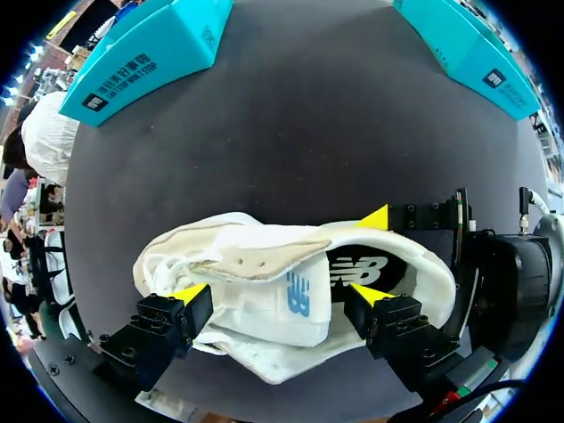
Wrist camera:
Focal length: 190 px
From the camera's point of view, how much farther is the spot at (380, 166) than the spot at (403, 243) (meters)? A rough figure will do. Just the number.
0.08
Distance of the spot at (199, 72) relative to the spot at (296, 377) (meters)? A rough figure will do. Just the number.
0.47
What's the 3D distance the spot at (380, 166) to the spot at (372, 190) (meters)? A rough figure will do. Just the number.
0.03
How far into the scene is the spot at (237, 85), counting from the camera (meters)? A rough figure will do. Just the number.
0.21
what depth is the spot at (372, 190) at
Answer in meters. A rough figure will do. Just the number.
0.18
